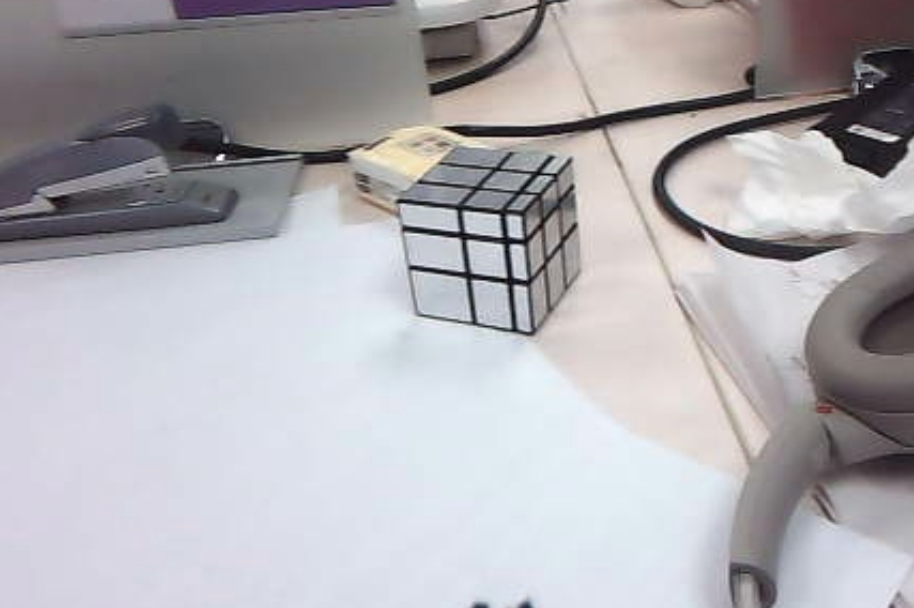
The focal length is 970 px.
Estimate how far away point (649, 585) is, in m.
0.289
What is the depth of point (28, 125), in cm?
56.0
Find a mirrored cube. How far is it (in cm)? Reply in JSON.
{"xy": [489, 219], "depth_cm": 38.4}
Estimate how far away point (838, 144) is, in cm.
51.0
